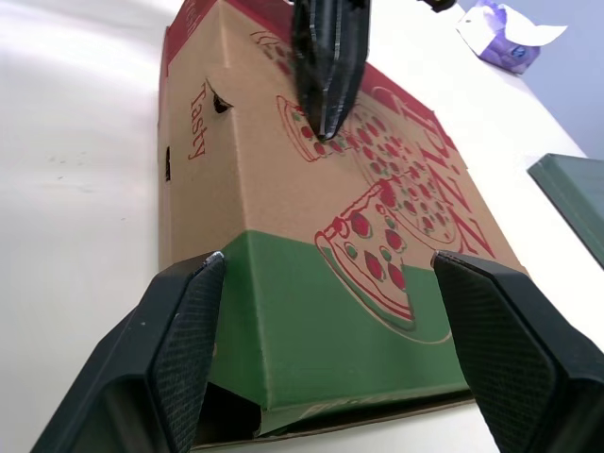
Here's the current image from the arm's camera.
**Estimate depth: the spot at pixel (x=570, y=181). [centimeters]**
42.3

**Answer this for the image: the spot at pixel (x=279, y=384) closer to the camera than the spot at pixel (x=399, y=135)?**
yes

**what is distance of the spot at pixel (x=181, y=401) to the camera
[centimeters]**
6.8

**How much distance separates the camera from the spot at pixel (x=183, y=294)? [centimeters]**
7.1

